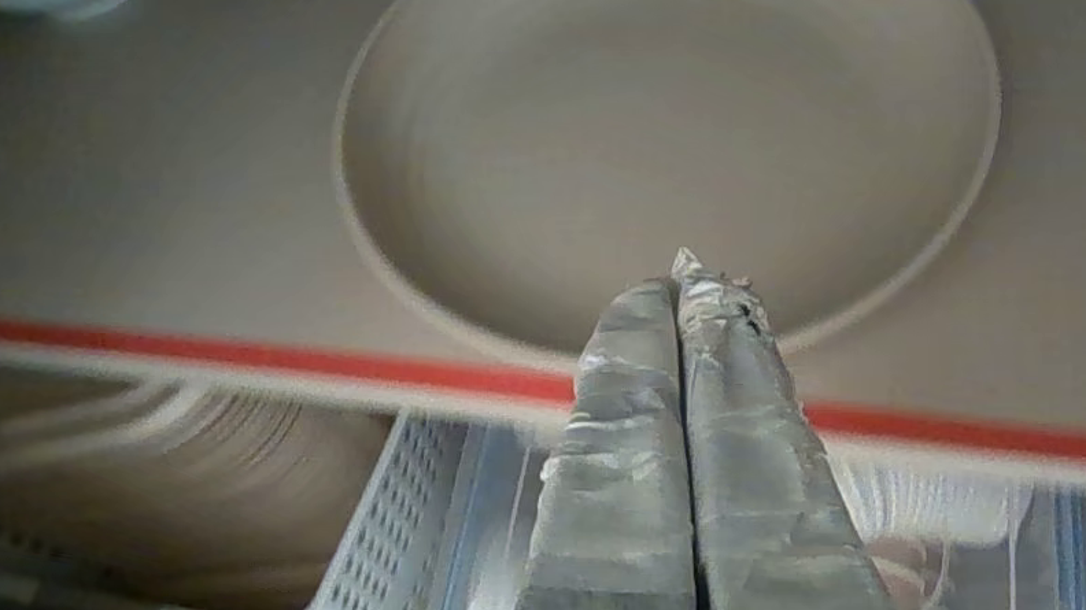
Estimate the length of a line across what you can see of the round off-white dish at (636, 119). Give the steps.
Physical size ~ 20.3 cm
Edge pixels: (336, 141), (999, 93)
Apparent size = sqrt((999 - 336)**2 + (141 - 93)**2) = 665 px
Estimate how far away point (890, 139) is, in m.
0.28
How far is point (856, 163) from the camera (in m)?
0.28
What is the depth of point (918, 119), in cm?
27.7
